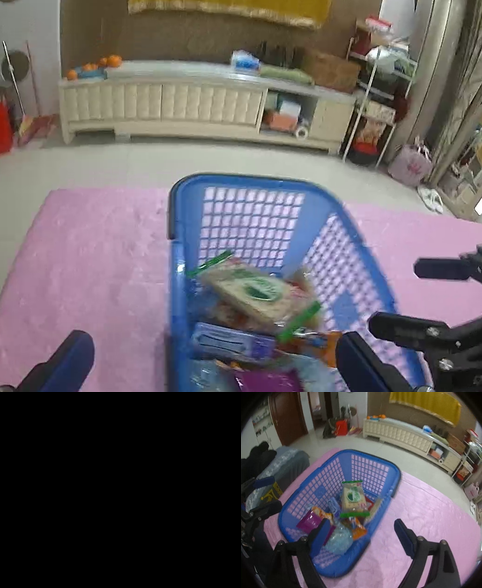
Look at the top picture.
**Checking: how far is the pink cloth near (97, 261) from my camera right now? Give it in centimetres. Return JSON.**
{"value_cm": 32}

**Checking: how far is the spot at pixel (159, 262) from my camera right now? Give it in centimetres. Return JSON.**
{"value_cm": 34}

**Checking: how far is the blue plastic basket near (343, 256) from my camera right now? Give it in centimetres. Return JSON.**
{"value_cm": 27}

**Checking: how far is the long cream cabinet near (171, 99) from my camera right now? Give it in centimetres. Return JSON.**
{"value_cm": 144}

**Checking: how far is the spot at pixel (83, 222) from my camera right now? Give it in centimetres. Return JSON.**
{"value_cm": 37}

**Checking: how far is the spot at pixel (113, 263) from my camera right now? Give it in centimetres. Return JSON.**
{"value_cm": 33}

